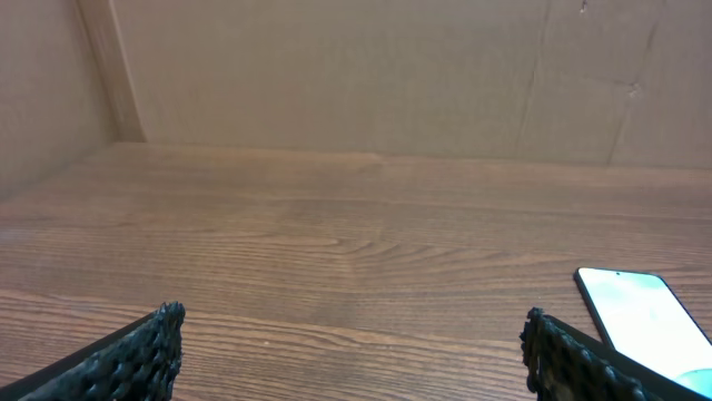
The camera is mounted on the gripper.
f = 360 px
1. How big is the sideways gap from the hand to the phone, and which way (m)?
That's 0.235 m to the right.
2. How far should I advance the hand so its fingertips are level with the phone (m)?
The phone is 0.146 m ahead.
